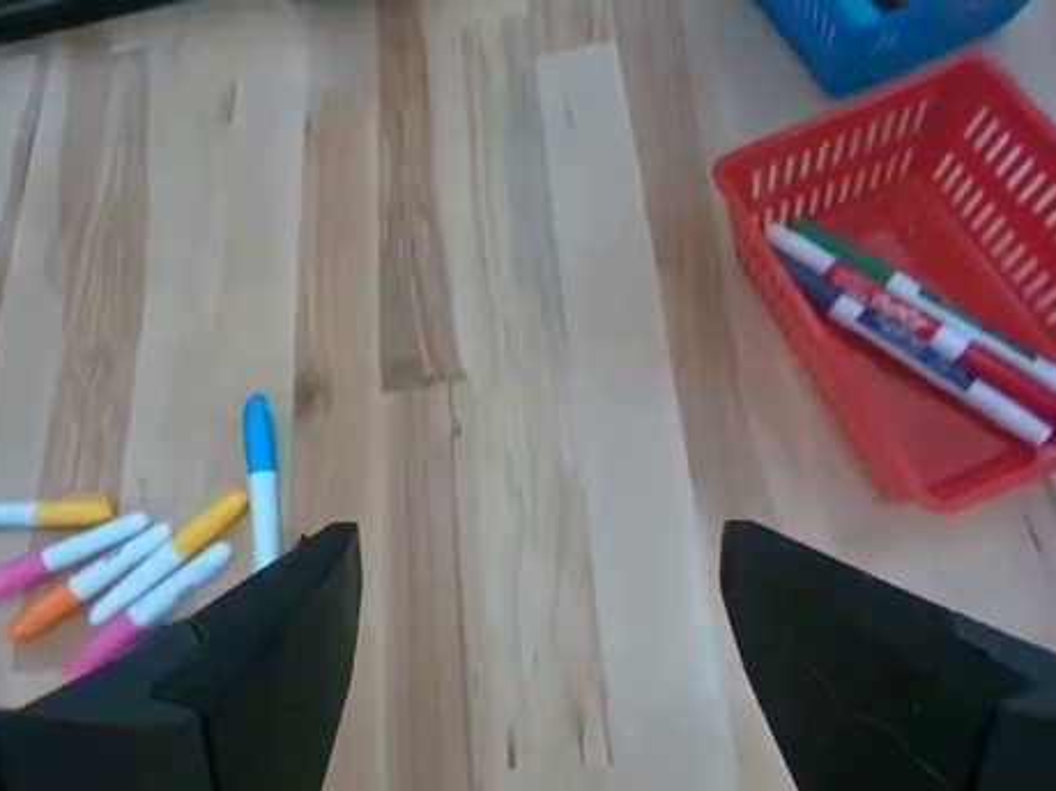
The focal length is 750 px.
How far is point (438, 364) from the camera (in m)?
0.35
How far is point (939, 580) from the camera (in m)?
0.27
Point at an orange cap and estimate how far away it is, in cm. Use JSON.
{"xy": [56, 601], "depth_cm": 33.1}
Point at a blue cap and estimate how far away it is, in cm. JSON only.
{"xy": [261, 449], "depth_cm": 33.6}
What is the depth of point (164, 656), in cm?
6.7
